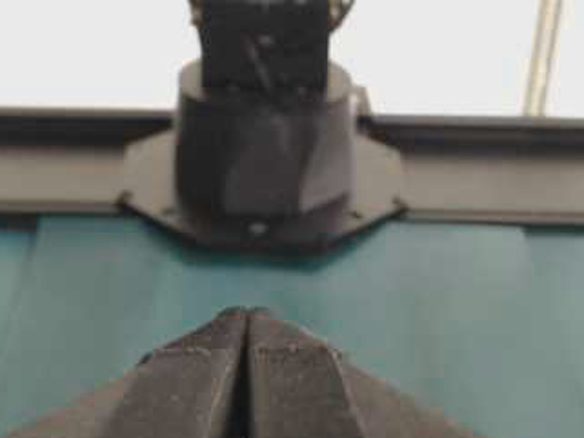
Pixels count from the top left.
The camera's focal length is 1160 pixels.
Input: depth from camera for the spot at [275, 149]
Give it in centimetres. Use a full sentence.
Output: The spot at [275, 149] has a depth from the camera of 56.4 cm.
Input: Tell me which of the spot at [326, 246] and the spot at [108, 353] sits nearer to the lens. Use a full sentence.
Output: For the spot at [326, 246] versus the spot at [108, 353], closer to the camera is the spot at [108, 353].
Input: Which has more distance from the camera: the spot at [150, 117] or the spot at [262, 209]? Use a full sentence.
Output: Comparing the spot at [262, 209] with the spot at [150, 117], the object at greater depth is the spot at [150, 117].
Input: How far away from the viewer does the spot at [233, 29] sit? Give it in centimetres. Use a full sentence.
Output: Looking through the camera, the spot at [233, 29] is about 53.2 cm away.
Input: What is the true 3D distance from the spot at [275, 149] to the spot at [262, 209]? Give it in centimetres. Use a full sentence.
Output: Between the spot at [275, 149] and the spot at [262, 209], the distance is 3.3 cm.
